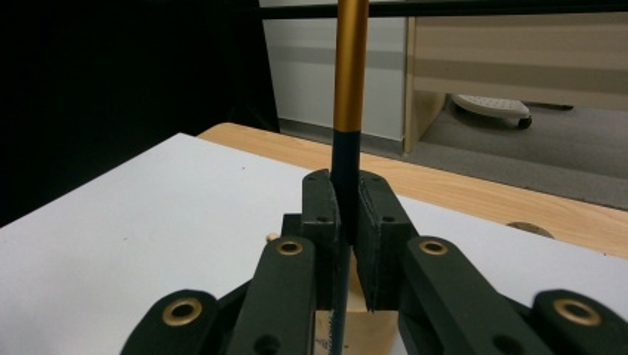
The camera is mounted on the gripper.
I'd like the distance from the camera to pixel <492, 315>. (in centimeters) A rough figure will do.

The camera is 5 cm from pixel <492, 315>.

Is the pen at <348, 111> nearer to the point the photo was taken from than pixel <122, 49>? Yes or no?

Yes.

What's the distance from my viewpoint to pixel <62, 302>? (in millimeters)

Approximately 301 mm.

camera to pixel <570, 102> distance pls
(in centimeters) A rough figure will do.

113 cm.

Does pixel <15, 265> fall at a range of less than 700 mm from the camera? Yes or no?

Yes.

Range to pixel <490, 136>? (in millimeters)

Somewhere near 1606 mm.

